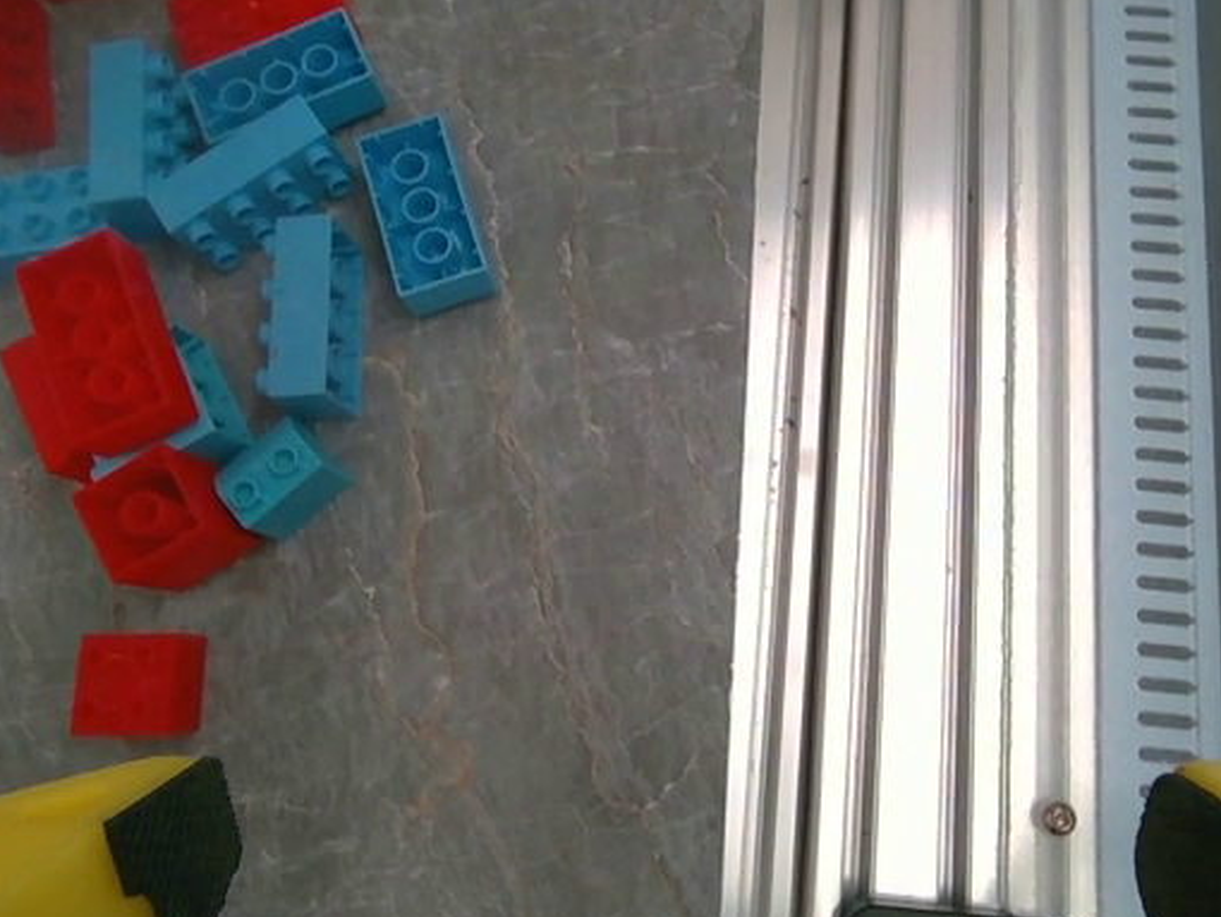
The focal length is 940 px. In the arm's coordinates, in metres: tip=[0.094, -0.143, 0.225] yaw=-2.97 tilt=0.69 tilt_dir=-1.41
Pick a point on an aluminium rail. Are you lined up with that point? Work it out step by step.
Aluminium rail: at (975, 357)
Spot straight below the gripper: (691, 723)
Offset right in the image ≈ 0.102 m
Offset up in the image ≈ 0.123 m
Image right, in the arm's axes = (cos(yaw), sin(yaw)) = (cos(-2.97), sin(-2.97)) = (-0.985, -0.171)
Image up, in the arm's axes = (-sin(yaw), cos(yaw)) = (0.171, -0.985)
Move = offset right × image right + offset up × image up = 0.102 × (-0.985, -0.171) + 0.123 × (0.171, -0.985) = (-0.079, -0.139) m
Target = tip + move = (0.094, -0.143) + (-0.079, -0.139) = (0.015, -0.282) m
Distance to move = √((-0.079)² + (-0.139)²) = 0.160 m
Lined up (within 0.02 m)? 0.160 ≥ 0.02, so no
